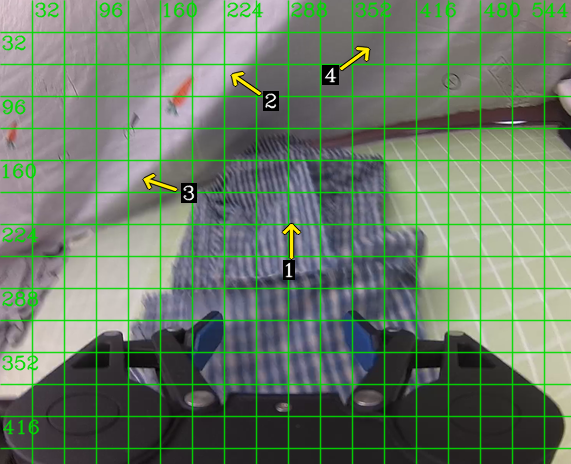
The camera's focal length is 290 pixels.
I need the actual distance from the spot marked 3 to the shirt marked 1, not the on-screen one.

about 0.332 metres

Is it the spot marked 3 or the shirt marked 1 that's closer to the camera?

the shirt marked 1

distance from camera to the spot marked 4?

about 0.332 metres

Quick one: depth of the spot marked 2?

about 0.340 metres

